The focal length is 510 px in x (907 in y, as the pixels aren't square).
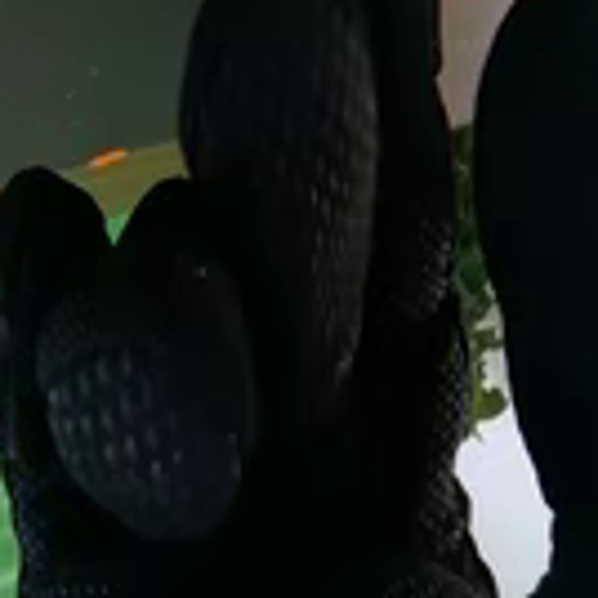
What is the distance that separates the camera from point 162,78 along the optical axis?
226 mm

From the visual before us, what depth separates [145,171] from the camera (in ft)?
1.05

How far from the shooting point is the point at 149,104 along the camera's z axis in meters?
0.24

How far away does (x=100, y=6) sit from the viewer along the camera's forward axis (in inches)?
6.66
